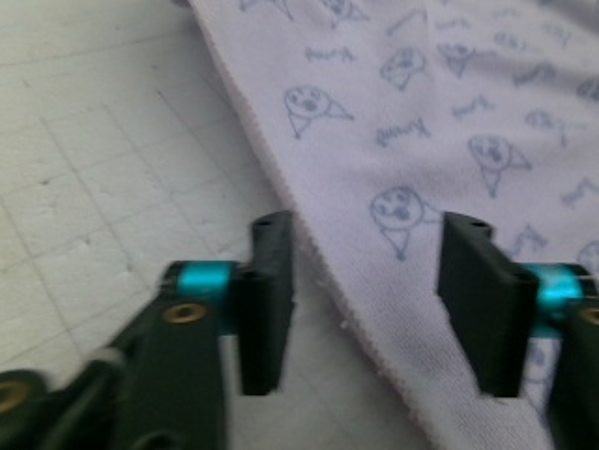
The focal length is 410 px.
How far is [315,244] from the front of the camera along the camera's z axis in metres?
0.10

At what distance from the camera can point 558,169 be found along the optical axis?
0.17m

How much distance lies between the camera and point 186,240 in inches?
4.80

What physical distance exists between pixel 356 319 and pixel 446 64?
0.15m

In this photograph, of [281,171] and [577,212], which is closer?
[281,171]

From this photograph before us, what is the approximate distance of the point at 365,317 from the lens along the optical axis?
0.10 meters

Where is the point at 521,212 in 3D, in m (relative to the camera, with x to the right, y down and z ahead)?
(0.084, -0.005, 0.148)

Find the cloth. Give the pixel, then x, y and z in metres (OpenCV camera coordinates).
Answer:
(513,122), at (0.099, -0.047, 0.180)

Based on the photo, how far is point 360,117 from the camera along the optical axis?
159 mm

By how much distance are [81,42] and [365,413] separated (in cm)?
17.0

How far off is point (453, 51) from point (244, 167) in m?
0.13

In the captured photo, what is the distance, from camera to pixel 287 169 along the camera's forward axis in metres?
0.13

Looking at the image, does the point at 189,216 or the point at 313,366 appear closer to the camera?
the point at 313,366

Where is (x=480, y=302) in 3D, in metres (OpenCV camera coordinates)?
(0.035, 0.015, 0.075)

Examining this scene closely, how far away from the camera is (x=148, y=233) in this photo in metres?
0.12

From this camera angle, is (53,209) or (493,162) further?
(493,162)

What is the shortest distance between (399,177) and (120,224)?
0.09 m

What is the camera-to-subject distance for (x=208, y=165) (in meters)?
0.14
